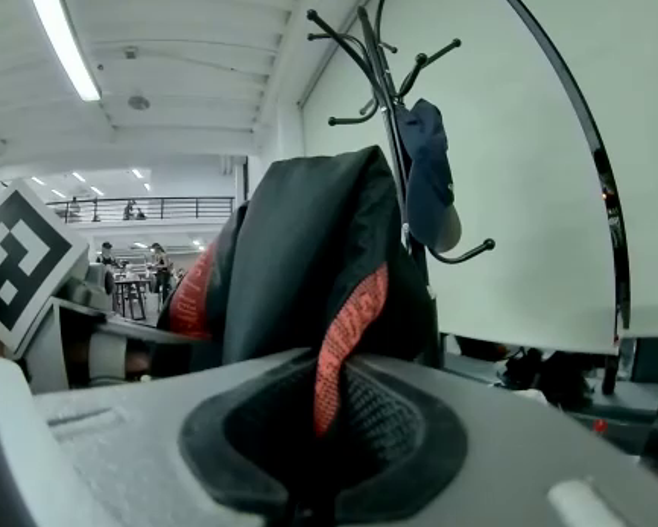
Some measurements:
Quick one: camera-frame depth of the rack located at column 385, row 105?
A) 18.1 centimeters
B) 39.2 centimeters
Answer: B) 39.2 centimeters
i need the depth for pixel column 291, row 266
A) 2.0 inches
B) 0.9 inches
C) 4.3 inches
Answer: C) 4.3 inches
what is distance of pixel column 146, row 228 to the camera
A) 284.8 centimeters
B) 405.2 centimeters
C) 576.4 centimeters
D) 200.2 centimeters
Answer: C) 576.4 centimeters
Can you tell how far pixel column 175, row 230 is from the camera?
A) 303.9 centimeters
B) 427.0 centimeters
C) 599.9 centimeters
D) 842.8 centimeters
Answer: C) 599.9 centimeters
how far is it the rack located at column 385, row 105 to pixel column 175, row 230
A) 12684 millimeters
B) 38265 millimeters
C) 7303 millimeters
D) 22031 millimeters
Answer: C) 7303 millimeters
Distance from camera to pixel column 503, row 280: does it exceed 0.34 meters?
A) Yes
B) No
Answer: A) Yes
